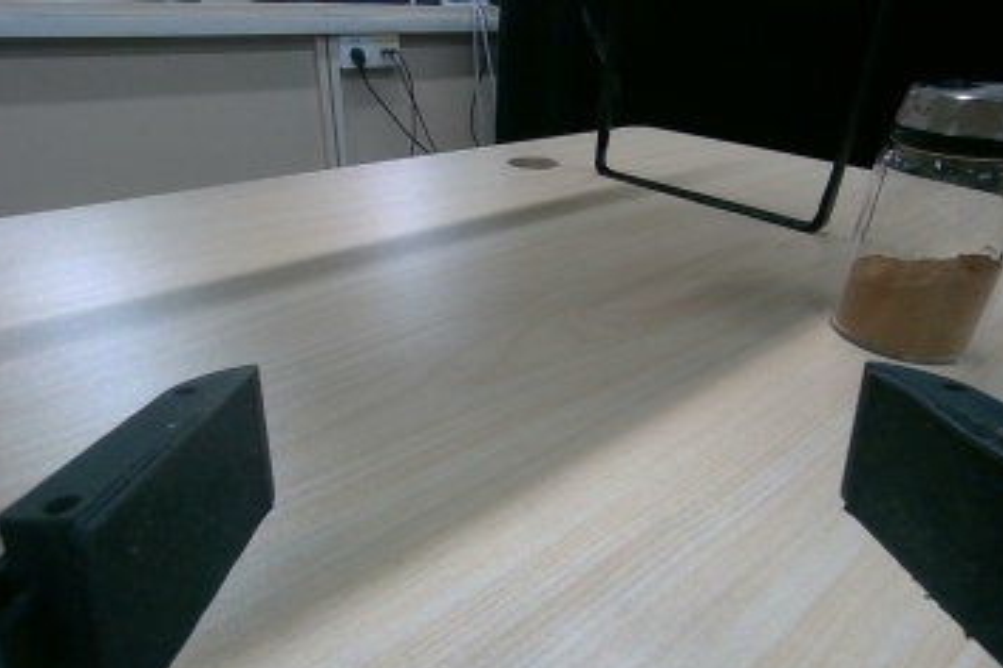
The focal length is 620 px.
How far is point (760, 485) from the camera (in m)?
0.19
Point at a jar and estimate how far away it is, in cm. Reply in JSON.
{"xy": [964, 168], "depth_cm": 22.8}
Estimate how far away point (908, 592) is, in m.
0.16
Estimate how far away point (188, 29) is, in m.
1.33
